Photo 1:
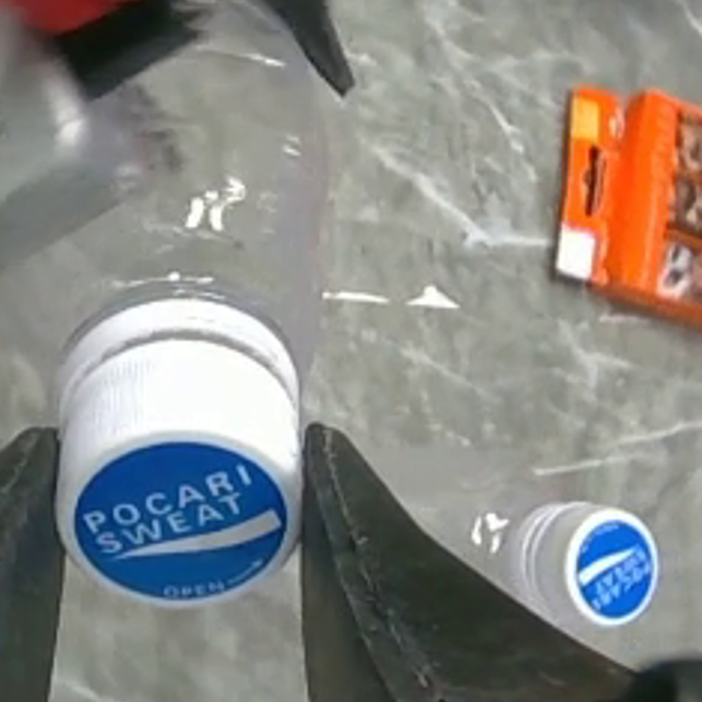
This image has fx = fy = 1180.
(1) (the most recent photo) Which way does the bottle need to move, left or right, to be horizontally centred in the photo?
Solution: left
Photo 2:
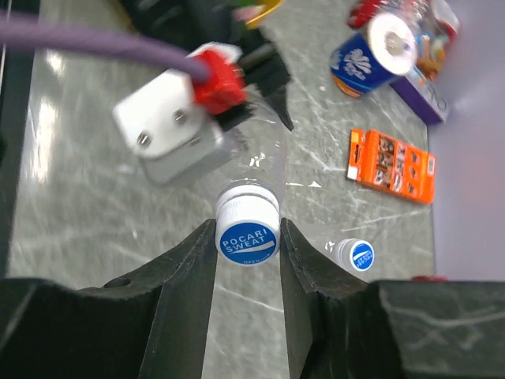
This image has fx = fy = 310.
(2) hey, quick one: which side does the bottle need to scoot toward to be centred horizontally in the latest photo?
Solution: left
